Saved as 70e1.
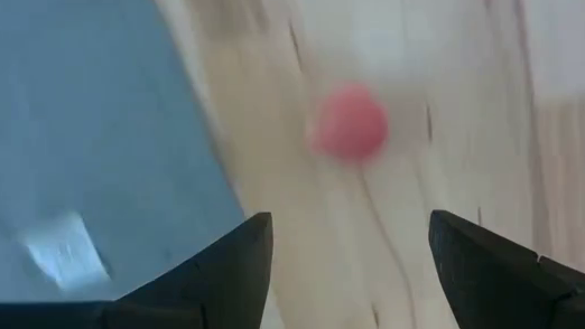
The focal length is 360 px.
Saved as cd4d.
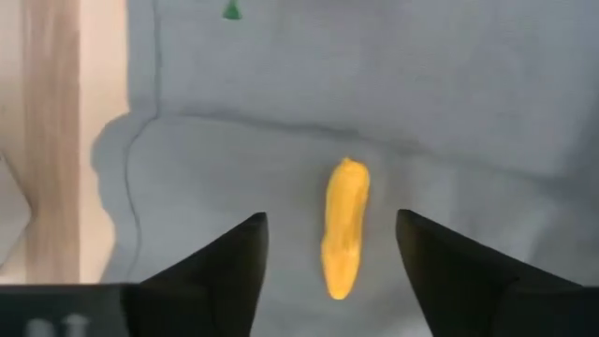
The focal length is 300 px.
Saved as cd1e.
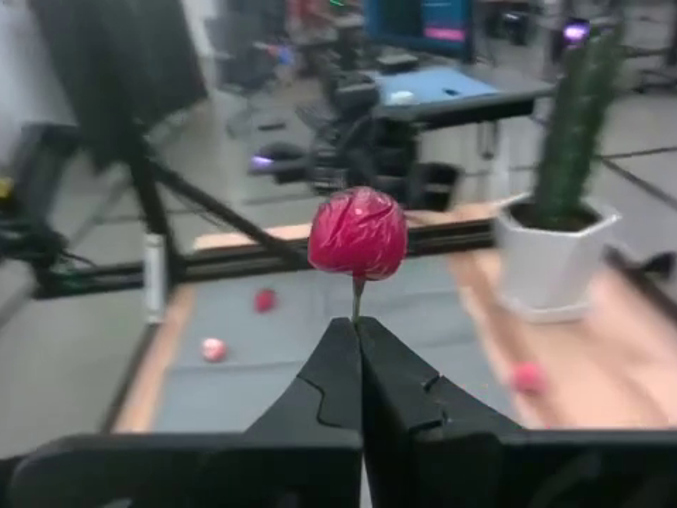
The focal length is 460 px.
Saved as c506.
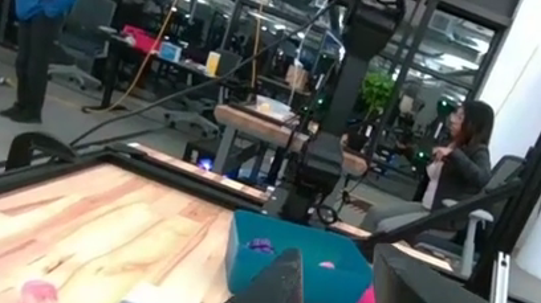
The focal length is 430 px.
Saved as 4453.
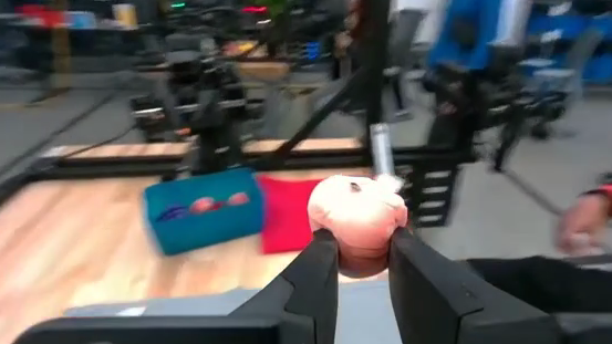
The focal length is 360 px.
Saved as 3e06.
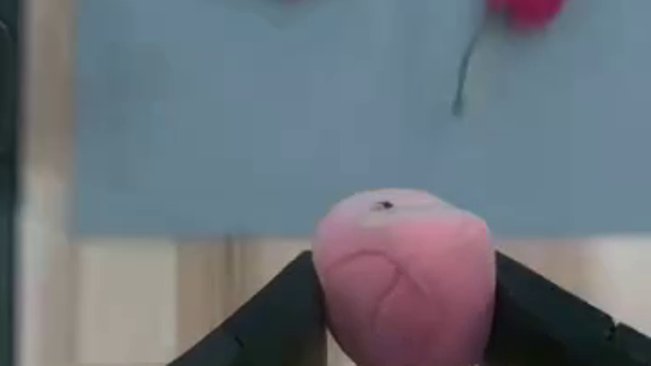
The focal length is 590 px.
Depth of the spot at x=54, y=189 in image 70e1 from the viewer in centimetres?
16.7 cm
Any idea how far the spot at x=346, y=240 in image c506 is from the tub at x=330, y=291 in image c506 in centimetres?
12.3 cm
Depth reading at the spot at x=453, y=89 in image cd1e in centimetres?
120.7 cm
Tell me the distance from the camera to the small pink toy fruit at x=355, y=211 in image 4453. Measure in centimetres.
10.6 cm
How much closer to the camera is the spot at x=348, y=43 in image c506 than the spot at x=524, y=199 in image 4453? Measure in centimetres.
159.5 cm
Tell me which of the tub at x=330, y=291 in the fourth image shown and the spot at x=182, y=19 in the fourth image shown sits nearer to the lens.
The tub at x=330, y=291 in the fourth image shown
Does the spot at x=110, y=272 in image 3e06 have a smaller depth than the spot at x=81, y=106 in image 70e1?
No
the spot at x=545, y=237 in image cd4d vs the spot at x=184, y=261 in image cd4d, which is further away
The spot at x=545, y=237 in image cd4d
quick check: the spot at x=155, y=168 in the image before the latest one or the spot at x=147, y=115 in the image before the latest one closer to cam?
The spot at x=147, y=115 in the image before the latest one
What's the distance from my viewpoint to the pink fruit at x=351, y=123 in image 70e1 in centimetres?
15.4 cm
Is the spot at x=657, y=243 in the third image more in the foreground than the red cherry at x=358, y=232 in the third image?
No
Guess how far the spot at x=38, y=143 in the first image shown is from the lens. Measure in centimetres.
16.3 cm
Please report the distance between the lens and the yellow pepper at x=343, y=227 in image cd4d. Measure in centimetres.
12.1 cm
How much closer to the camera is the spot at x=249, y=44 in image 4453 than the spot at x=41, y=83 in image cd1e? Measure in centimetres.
139.9 cm
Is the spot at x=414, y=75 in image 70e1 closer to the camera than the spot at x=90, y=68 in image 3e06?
Yes
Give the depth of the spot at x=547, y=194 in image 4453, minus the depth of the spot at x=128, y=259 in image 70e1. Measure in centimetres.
217.4 cm
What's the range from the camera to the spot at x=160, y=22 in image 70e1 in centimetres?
14.9 cm
